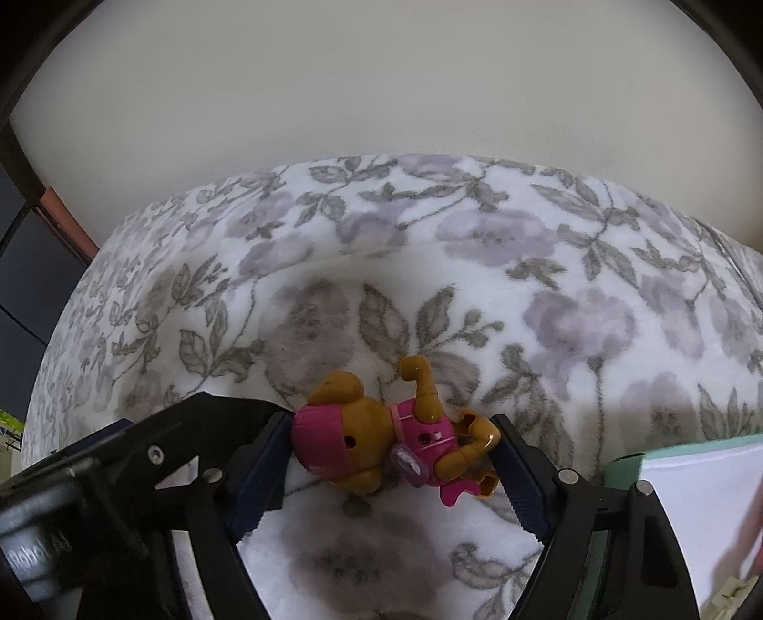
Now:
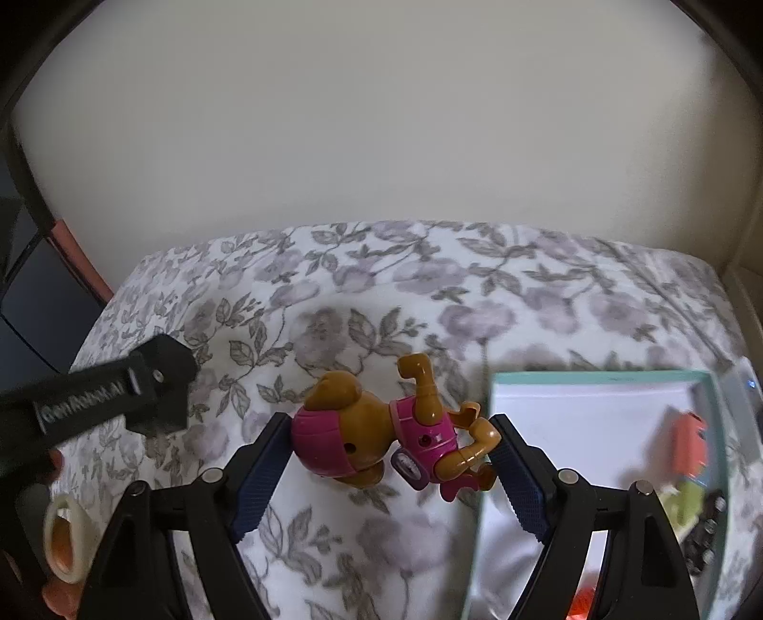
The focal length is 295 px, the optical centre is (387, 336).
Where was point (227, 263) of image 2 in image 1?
[198, 216]
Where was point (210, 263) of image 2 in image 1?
[181, 217]
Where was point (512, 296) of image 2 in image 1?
[627, 287]
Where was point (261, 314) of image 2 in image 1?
[224, 287]
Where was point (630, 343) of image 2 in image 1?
[746, 375]
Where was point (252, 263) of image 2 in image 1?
[226, 214]
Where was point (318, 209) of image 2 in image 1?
[321, 138]
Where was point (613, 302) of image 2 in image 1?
[729, 313]
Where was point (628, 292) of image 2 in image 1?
[737, 300]
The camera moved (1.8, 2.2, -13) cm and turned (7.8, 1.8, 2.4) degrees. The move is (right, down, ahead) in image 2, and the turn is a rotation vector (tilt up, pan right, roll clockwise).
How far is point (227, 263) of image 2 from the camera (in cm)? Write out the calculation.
Match in image 1: (198, 216)
Lens distortion: too large to triangulate
Depth ~ 43.1 cm
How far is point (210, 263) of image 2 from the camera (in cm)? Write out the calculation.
Match in image 1: (181, 217)
Lens distortion: too large to triangulate
Depth ~ 45.0 cm
